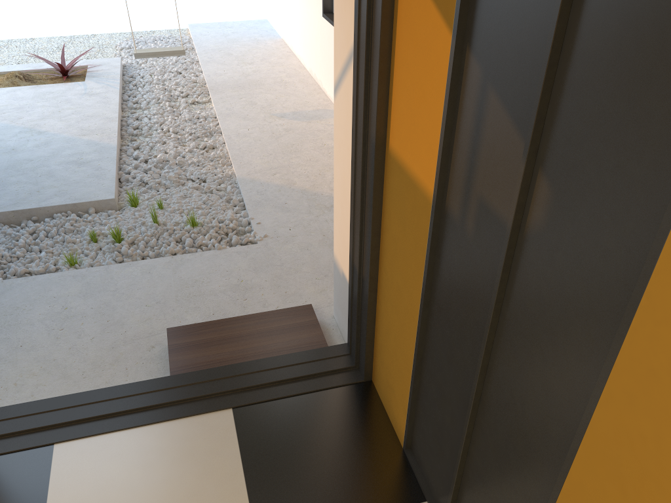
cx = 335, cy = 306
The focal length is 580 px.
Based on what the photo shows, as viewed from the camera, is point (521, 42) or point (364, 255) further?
point (364, 255)

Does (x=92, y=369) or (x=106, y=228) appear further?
(x=106, y=228)

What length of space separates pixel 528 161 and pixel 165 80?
5.77 m

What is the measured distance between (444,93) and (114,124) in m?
4.20

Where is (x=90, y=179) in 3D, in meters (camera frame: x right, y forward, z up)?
(-1.71, 4.02, 0.88)

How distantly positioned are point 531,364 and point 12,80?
6.14 meters

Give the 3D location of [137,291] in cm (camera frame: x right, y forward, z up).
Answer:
(-107, 311, 8)

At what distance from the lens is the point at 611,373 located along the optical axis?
93 centimetres

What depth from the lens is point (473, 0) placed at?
1191 millimetres

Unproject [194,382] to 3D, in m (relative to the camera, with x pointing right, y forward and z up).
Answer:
(-0.58, 2.38, -0.32)

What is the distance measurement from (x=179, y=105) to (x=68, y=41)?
9.64ft

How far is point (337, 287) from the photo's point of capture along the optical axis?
9.06 ft

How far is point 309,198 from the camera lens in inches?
155

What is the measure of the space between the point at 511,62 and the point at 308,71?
5.49 metres

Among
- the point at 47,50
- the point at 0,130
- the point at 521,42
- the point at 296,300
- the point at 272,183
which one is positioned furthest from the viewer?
the point at 47,50

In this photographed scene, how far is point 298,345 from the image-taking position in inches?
104

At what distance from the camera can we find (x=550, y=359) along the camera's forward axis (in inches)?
44.7

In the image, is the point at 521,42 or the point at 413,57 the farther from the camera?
the point at 413,57

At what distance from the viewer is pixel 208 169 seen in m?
4.34

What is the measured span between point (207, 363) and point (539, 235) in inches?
69.6

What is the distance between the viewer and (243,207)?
12.9 ft

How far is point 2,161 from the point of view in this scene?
14.0ft

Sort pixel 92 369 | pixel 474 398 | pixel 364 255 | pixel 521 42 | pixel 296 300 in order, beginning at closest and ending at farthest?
pixel 521 42
pixel 474 398
pixel 364 255
pixel 92 369
pixel 296 300
